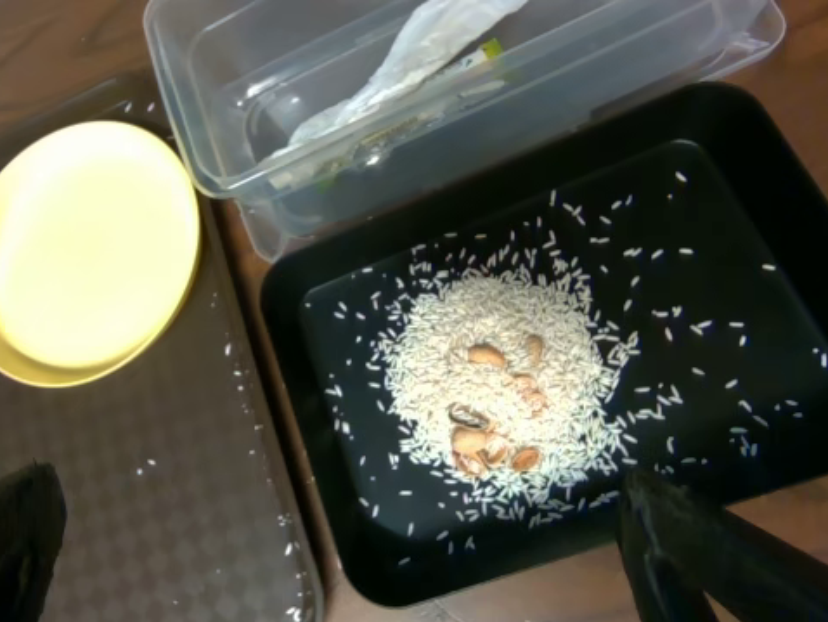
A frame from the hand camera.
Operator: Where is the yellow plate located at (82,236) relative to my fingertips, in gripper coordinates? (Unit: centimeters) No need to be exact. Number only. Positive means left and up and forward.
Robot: (18, -4, 30)
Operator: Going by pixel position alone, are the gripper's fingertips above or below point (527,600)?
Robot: above
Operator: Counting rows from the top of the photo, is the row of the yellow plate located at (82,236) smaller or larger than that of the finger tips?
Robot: smaller
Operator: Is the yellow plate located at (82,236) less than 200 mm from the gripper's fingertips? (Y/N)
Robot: N
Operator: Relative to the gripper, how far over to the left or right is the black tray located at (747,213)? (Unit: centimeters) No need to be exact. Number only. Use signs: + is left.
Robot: -22
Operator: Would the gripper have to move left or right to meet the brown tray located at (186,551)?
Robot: left
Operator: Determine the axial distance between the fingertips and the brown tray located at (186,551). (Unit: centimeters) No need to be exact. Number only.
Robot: 17
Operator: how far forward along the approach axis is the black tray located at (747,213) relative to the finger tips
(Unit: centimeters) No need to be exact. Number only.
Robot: 22
